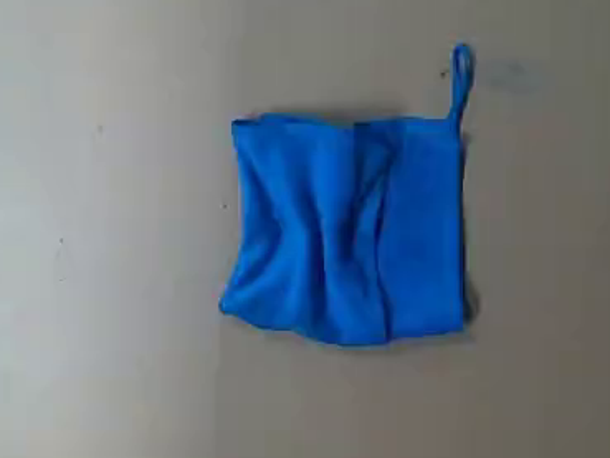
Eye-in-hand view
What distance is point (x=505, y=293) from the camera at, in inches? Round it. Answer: About 17 in.
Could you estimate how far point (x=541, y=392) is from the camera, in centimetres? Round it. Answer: It's roughly 45 cm from the lens.
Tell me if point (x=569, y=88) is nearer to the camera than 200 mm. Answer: No.
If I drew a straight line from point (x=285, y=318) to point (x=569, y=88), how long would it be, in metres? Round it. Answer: Estimated: 0.23 m.
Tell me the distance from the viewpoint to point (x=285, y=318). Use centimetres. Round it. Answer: I'd estimate 43 cm.
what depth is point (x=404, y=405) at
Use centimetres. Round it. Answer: It's about 45 cm away.
